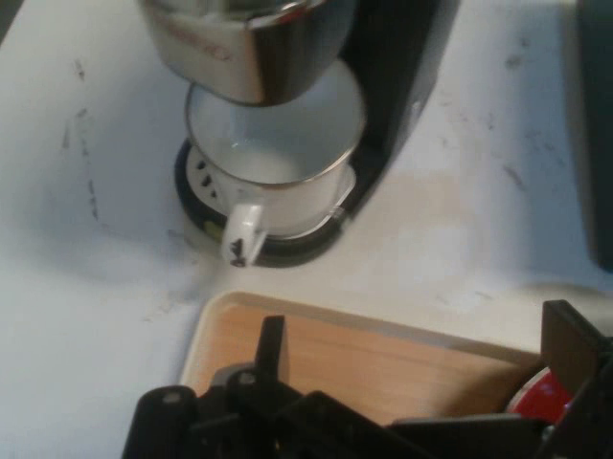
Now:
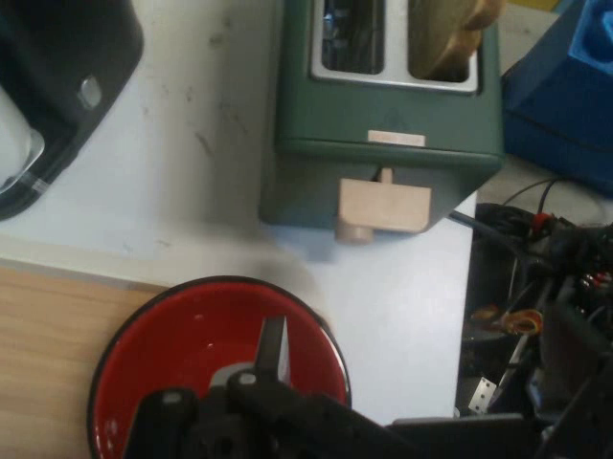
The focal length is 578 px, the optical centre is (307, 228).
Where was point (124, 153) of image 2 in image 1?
[425, 189]
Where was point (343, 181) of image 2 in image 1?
out of view
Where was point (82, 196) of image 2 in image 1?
[386, 238]
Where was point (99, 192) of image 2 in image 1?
[403, 233]
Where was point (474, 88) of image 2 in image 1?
out of view
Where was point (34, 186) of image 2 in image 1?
[343, 224]
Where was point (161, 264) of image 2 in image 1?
[484, 320]
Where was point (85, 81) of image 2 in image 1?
[416, 103]
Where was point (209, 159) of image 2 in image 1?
[522, 195]
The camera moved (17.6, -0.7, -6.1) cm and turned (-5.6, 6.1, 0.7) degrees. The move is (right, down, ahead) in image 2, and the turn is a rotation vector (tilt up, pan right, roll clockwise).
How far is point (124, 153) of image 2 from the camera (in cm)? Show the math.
Same point in image 1: (425, 189)
Lens distortion: small
With the camera's turn undone = (425, 189) rotated by (5.6, -6.1, -0.7) degrees = (362, 132)
Parallax in x = 362 - 124 = 238 px
Pixels from centre = 362 - 307 = 55 px
Depth = (focal length * move right - pixels from centre * move ahead) / parallax = (578 * 17.6 - 55 * (-6.1)) / 238 = (10172.8 - (-335.5)) / 238 = 10508.3 / 238 = 44.2 cm
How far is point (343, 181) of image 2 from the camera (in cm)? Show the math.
Same point in image 1: out of view, so can't triangulate
Depth by eye ≈ 30.7 cm
